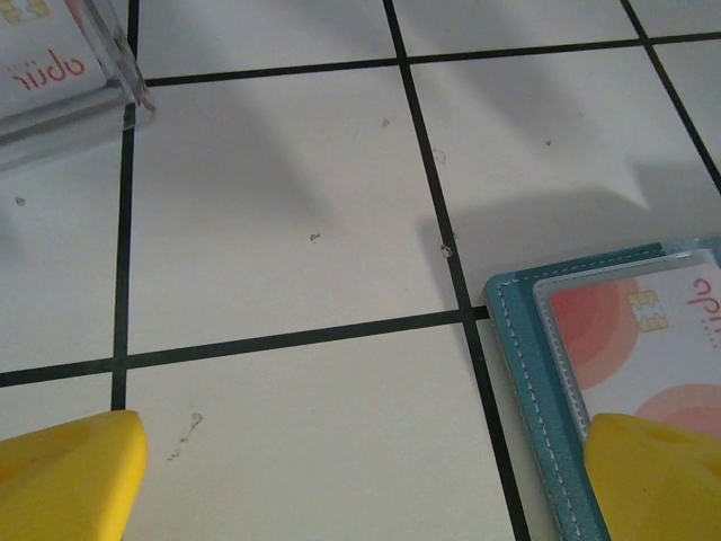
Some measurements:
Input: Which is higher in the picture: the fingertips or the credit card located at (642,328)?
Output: the credit card located at (642,328)
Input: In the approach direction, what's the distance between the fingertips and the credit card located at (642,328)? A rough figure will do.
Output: ~36 mm
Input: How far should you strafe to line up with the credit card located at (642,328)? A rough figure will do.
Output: 78 mm right
